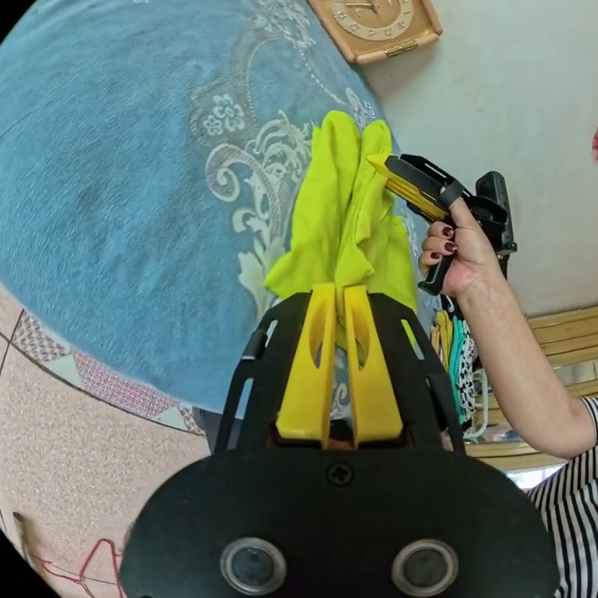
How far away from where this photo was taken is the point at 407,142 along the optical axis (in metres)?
0.904

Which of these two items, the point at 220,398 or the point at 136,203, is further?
the point at 220,398

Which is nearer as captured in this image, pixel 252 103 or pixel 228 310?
pixel 228 310

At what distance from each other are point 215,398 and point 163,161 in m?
0.190

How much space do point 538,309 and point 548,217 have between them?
3.867ft

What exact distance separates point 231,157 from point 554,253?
197.9 cm

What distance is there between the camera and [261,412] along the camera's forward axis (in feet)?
0.227

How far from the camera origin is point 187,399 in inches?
7.08

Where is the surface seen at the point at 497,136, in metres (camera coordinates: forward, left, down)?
(0.681, -0.879, -0.770)

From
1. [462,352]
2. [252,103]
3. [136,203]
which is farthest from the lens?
[462,352]

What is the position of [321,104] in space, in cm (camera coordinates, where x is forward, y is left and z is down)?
(37.8, -2.7, -38.2)

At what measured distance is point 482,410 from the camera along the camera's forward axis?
4.807 ft

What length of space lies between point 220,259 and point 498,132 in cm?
129.3

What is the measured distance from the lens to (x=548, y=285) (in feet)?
4.037

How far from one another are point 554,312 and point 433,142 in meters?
2.121

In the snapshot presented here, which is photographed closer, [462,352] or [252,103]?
[252,103]

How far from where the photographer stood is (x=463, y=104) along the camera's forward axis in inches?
25.58

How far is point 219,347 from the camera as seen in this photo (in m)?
0.179

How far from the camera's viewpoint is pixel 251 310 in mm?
202

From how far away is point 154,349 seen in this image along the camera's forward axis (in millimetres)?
148

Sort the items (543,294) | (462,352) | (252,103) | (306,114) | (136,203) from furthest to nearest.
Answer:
(543,294), (462,352), (306,114), (252,103), (136,203)

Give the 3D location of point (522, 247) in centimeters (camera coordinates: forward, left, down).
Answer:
(108.9, -145.9, -34.7)

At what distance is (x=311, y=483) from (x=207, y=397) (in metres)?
0.166
